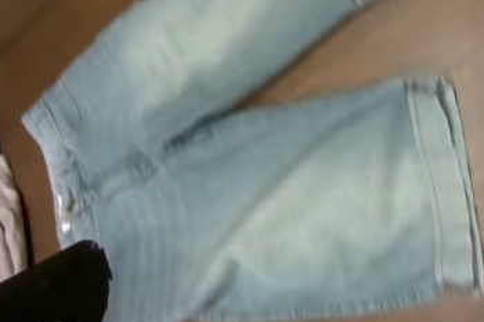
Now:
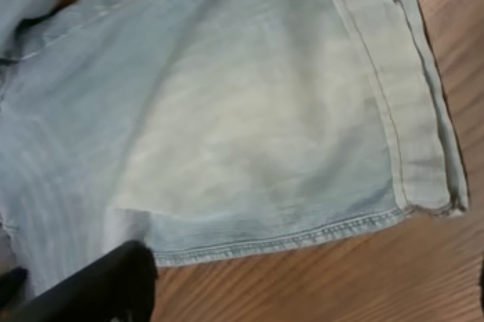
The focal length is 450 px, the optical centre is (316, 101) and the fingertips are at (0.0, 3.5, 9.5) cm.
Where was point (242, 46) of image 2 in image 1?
[352, 156]
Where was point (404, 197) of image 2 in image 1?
[441, 274]
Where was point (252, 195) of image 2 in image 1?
[326, 267]
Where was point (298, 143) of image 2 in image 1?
[371, 228]
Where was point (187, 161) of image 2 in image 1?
[288, 231]
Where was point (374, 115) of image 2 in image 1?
[428, 215]
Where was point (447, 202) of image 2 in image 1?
[471, 282]
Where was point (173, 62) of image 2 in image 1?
[299, 161]
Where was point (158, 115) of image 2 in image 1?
[281, 192]
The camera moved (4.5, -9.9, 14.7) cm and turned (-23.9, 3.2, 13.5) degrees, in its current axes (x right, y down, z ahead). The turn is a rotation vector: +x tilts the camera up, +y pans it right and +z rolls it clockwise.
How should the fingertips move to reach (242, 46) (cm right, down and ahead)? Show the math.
In image 1: (352, 156)
Lens distortion: small
With the camera's turn undone = (352, 156) rotated by (23.9, -3.2, -13.5) degrees = (317, -42)
Parallax in y = -42 − 46 = -88 px
Pixels from centre = -42 − 101 = -143 px
Depth = (focal length × move down − pixels from centre × move ahead) / parallax = (450 × (-9.9) − (-143) × 14.7) / (-88) = (-4455 − (-2102.1)) / (-88) = -2352.9 / (-88) = 26.7 cm
Right of the camera = (x − centre x) × depth / focal length = (242 − 316) × 26.7 / 450 = -4.4 cm
Down from the camera = (y − centre y) × depth / focal length = (46 − 101) × 26.7 / 450 = -3.3 cm
From the fingertips = (right, down, depth) − fingertips = (-4.4, -3.3, 26.7) − (0.0, 3.5, 9.5) = (-4.4, -6.8, 17.2) cm
Would the fingertips close on that exact spot? no
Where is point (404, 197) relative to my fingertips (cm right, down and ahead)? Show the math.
In image 1: (441, 274)
Lens distortion: small
With the camera's turn undone = (441, 274) rotated by (23.9, -3.2, -13.5) degrees = (421, 51)
Parallax in y = 51 − 197 = -146 px
Pixels from centre = 51 − 101 = -50 px
Depth = (focal length × move down − pixels from centre × move ahead) / parallax = (450 × (-9.9) − (-50) × 14.7) / (-146) = (-4455 − (-735)) / (-146) = -3720 / (-146) = 25.5 cm
Right of the camera = (x − centre x) × depth / focal length = (404 − 316) × 25.5 / 450 = 5.0 cm
Down from the camera = (y − centre y) × depth / focal length = (197 − 101) × 25.5 / 450 = 5.4 cm
From the fingertips = (right, down, depth) − fingertips = (5.0, 5.4, 25.5) − (0.0, 3.5, 9.5) = (5.0, 1.9, 16.0) cm
Would the fingertips close on that exact spot? no
